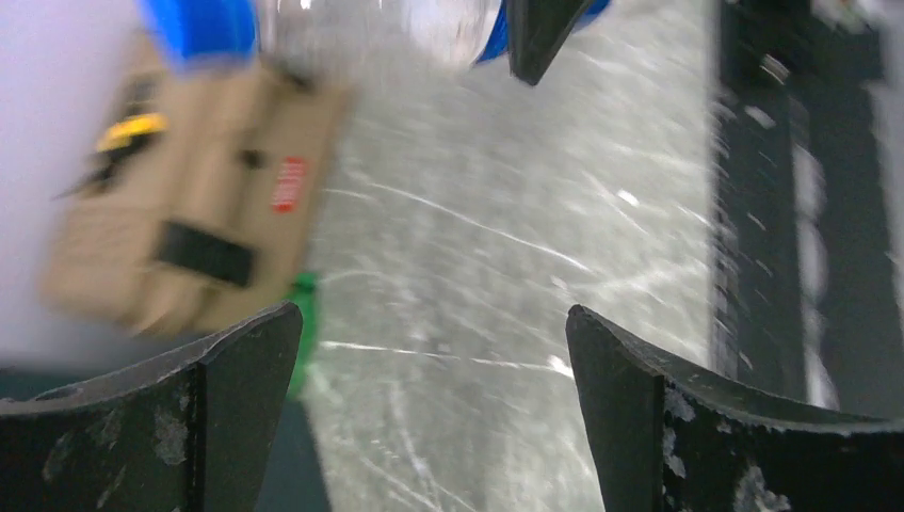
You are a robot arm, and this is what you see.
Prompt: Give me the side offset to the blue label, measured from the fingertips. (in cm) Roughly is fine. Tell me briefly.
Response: Roughly 2 cm to the right for the blue label.

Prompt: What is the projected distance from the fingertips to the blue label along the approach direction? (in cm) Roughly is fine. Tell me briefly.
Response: Something like 8 cm.

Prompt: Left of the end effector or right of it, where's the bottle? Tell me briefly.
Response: Should be left.

